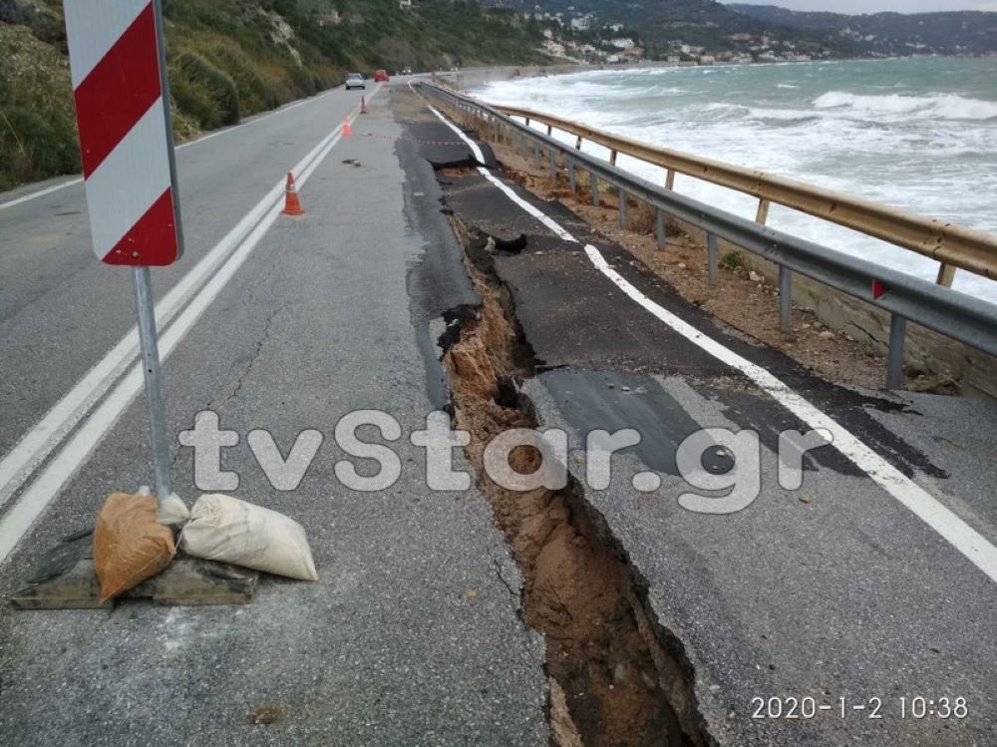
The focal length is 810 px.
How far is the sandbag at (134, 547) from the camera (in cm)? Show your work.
Endpoints: (118, 491), (117, 597)
Real span ≈ 35.7 cm
Span in the image = √((118 − 117)² + (597 − 491)²) = 106 px
Depth = focal length × real span ÷ span in the image = 810 × 35.7 ÷ 106 = 272.8 cm
